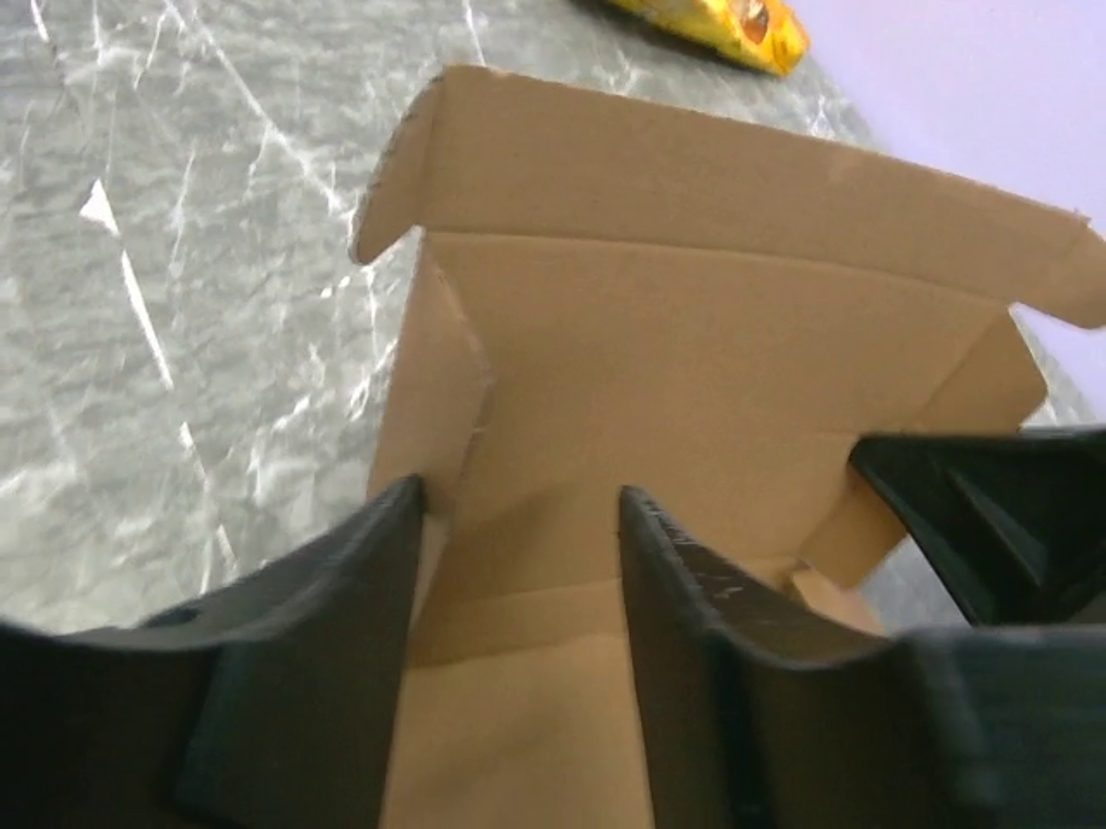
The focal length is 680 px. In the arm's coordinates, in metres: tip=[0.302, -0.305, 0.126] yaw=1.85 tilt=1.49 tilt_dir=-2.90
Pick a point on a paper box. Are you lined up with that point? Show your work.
Paper box: at (674, 303)
Going straight down, the gripper lands at: (400, 633)
Gap right in the image ≈ 0.027 m
Gap up in the image ≈ 0.047 m
Image right, in the arm's axes = (cos(yaw), sin(yaw)) = (cos(1.85), sin(1.85)) = (-0.276, 0.961)
Image up, in the arm's axes = (-sin(yaw), cos(yaw)) = (-0.961, -0.276)
Move = gap right * image right + gap up * image up = 0.027 * (-0.276, 0.961) + 0.047 * (-0.961, -0.276) = (-0.053, 0.013) m
Goal = tip + move = (0.302, -0.305) + (-0.053, 0.013) = (0.249, -0.292) m
Length of the move = sqrt((-0.053)^2 + 0.013^2) = 0.055 m
Lined up (within 0.02 m)? 0.055 >= 0.02, so no
